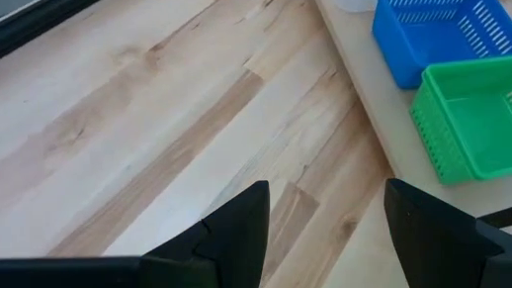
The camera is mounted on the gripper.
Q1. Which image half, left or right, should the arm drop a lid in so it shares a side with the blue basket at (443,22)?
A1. Right.

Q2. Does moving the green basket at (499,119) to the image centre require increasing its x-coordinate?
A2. No.

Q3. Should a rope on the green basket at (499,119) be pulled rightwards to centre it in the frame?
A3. No.

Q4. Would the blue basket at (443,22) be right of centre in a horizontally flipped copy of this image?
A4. No.

